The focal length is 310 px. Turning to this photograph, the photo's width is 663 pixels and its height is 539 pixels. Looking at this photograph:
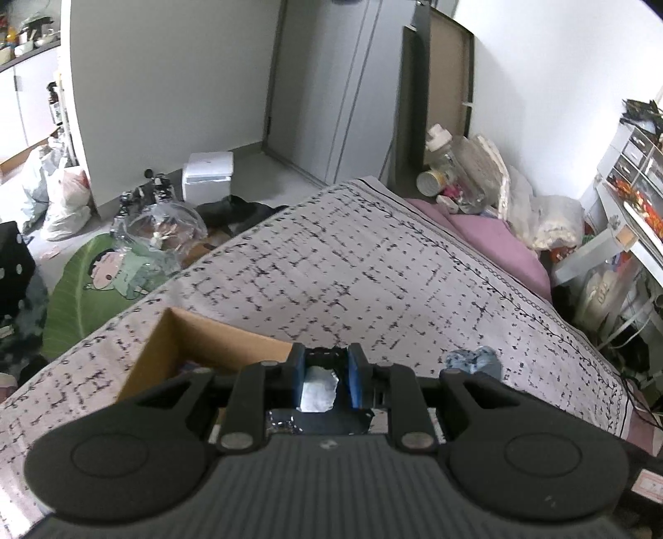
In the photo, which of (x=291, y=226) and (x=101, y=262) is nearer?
(x=291, y=226)

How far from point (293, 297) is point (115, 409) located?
0.347m

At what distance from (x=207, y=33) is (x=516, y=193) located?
120.7 centimetres

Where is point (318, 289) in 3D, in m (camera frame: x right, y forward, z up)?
(-0.012, 0.421, -0.017)

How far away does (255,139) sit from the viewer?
1.457 m

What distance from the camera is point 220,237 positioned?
41.24 inches

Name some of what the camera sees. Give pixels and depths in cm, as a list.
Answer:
- white box [207, 176]: 109.7 cm
- green cushion [95, 282]: 83.5 cm
- patterned bedspread [352, 257]: 46.5 cm
- pink pillow [497, 240]: 57.0 cm
- open cardboard box [186, 343]: 29.6 cm

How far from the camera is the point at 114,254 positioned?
3.010ft

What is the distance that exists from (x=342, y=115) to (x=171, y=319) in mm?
1127

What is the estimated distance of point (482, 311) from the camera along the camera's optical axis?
1.437ft

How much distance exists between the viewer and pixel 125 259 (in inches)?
35.79

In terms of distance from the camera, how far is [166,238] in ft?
3.207

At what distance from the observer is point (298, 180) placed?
1413 millimetres

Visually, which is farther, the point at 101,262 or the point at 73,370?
the point at 101,262

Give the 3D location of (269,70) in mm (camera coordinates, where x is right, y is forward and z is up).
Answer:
(-273, 1213, 978)

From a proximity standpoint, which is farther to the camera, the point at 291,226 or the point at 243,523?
the point at 291,226

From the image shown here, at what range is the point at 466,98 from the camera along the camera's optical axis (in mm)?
776

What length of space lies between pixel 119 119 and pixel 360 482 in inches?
49.92
